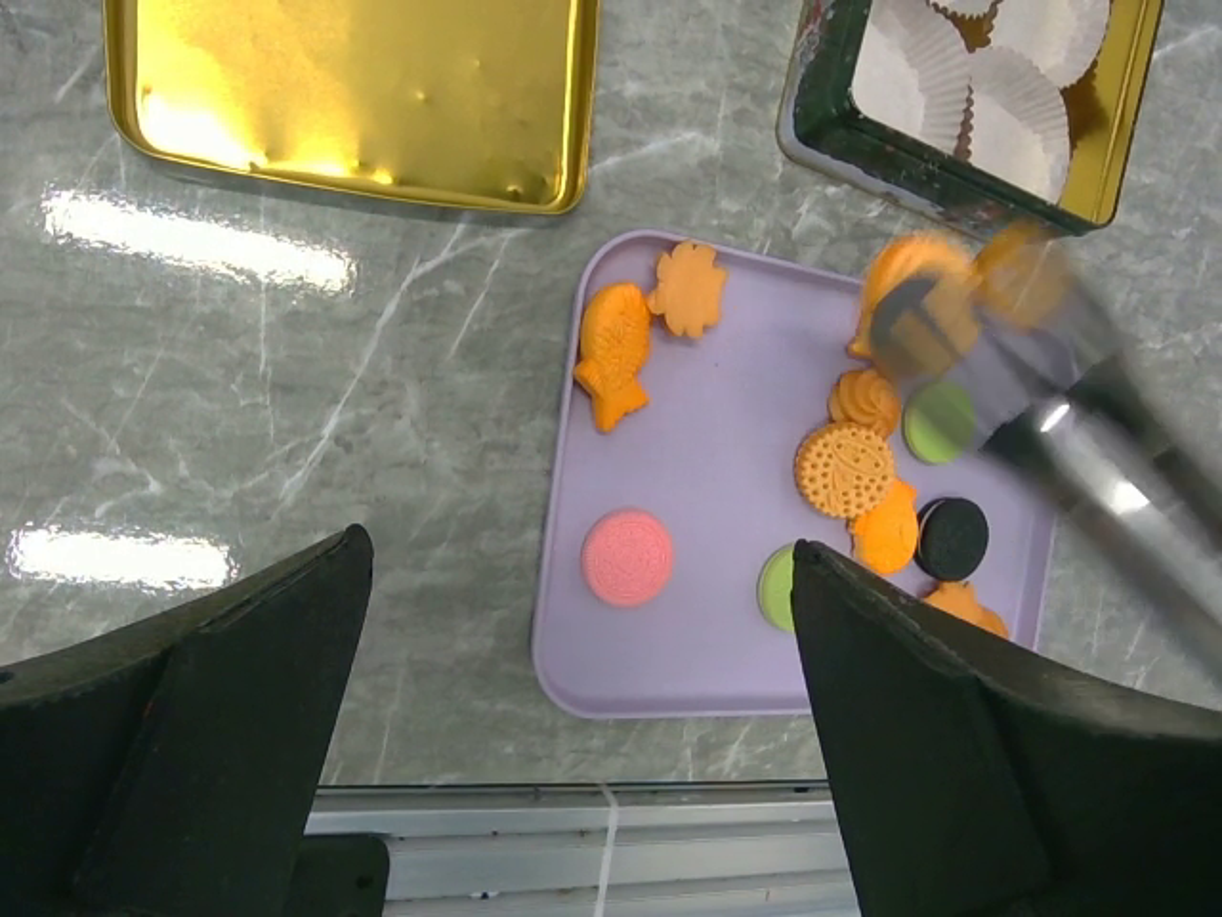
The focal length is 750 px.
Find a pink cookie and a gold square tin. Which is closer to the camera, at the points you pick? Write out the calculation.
Pink cookie: at (625, 553), depth ≈ 34.2 cm
Gold square tin: at (451, 104), depth ≈ 30.3 cm
Compare the depths: 30.3 < 34.2
Closer: gold square tin
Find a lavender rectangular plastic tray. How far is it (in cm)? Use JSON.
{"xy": [701, 459], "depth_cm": 35.8}
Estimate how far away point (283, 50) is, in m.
0.280
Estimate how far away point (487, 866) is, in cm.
34.1
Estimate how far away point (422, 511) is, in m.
0.317
